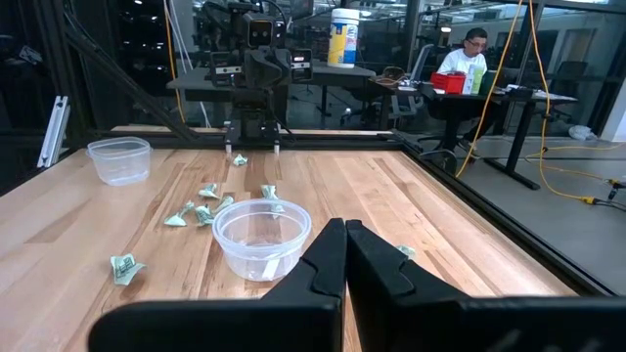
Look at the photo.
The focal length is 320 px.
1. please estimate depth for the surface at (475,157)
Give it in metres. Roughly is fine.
Close to 3.4 meters.
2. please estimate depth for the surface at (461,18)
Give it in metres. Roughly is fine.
Close to 3.3 meters.
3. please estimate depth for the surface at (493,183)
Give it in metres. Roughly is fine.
Close to 3.0 meters.
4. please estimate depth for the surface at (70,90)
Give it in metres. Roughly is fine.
Close to 0.6 meters.
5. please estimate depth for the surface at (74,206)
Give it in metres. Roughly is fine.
Close to 0.4 meters.
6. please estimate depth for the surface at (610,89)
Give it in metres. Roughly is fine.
Close to 4.0 meters.
